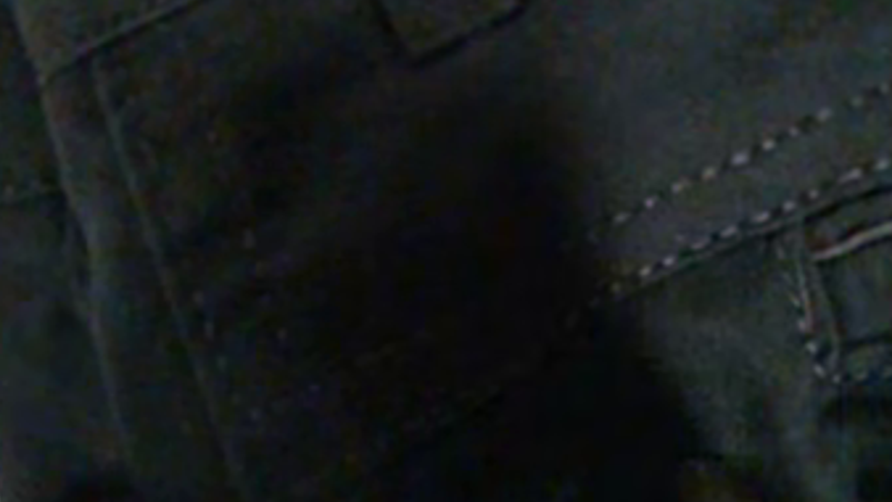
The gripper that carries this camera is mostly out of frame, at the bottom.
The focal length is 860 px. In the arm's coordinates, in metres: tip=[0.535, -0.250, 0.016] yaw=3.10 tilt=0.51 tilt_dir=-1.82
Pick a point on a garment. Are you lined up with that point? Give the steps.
Garment: at (610, 91)
Going straight down, the gripper lands at: (415, 496)
Gap right in the picture ≈ 0.017 m
Gap up in the picture ≈ 0.043 m
Picture right, in the arm's axes = (cos(yaw), sin(yaw)) = (cos(3.10), sin(3.10)) = (-0.999, 0.042)
Picture up, in the arm's axes = (-sin(yaw), cos(yaw)) = (-0.042, -0.999)
Move = gap right · picture right + gap up · picture up = 0.017 · (-0.999, 0.042) + 0.043 · (-0.042, -0.999) = (-0.019, -0.042) m
New position = tip + move = (0.535, -0.250) + (-0.019, -0.042) = (0.516, -0.292) m
Length of the move = √((-0.019)² + (-0.042)²) = 0.046 m
Lined up (within 0.02 m)? 0.046 ≥ 0.02, so no
